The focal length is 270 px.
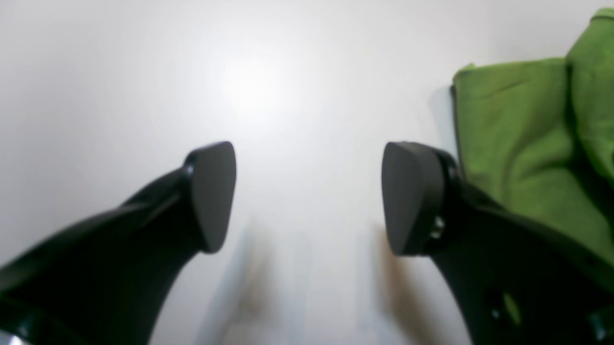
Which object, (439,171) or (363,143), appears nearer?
(439,171)

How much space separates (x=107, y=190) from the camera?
0.591 feet

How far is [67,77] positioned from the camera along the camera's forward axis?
0.648 feet

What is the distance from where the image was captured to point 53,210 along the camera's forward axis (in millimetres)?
176

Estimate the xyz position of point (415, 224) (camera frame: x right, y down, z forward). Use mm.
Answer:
(33, 16, 79)

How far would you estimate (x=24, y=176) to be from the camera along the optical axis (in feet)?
0.60

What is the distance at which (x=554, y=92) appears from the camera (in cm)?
17.1

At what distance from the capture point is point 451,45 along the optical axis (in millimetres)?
205

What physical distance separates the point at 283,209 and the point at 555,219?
18.0 centimetres

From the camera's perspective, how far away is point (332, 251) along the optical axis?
16.9cm

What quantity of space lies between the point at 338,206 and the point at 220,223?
96 mm

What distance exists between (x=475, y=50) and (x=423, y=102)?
0.06 metres

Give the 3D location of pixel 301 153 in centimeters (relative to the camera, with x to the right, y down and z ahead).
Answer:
(-0.4, -1.3, 18.5)

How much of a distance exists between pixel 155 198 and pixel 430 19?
23.5cm

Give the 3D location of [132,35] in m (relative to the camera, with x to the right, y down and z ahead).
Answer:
(-0.134, -0.105, 0.206)

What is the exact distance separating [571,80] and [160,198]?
242mm

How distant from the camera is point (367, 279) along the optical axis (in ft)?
0.54

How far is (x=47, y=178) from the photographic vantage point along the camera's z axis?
181 millimetres

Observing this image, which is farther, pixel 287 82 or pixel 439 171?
pixel 287 82

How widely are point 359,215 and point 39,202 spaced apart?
0.698 ft
